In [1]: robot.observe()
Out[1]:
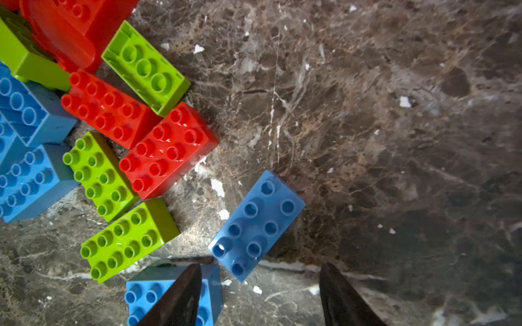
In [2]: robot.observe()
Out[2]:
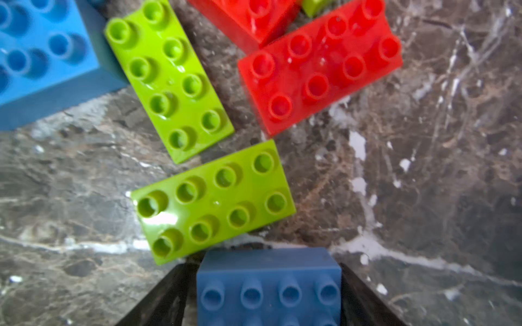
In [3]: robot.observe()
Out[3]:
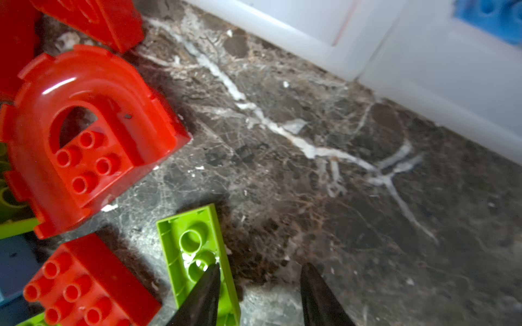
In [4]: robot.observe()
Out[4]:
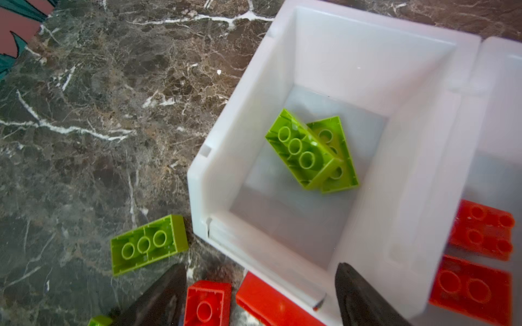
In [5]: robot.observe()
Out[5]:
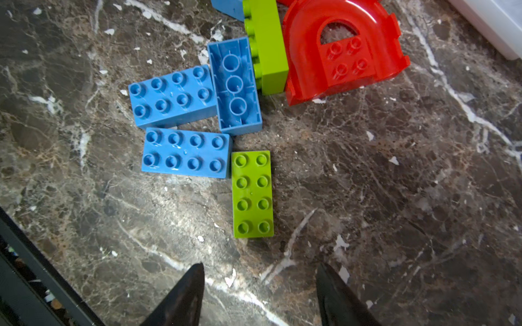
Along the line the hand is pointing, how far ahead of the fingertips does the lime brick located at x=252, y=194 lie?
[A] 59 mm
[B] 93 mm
A
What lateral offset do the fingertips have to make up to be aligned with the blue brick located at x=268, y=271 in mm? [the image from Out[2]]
right 5 mm
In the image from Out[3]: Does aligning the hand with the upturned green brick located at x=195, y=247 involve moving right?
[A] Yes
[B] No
B
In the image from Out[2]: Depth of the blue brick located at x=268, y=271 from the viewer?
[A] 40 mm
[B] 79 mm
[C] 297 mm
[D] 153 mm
B
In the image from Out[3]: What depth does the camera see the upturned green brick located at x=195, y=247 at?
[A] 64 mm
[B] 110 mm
B
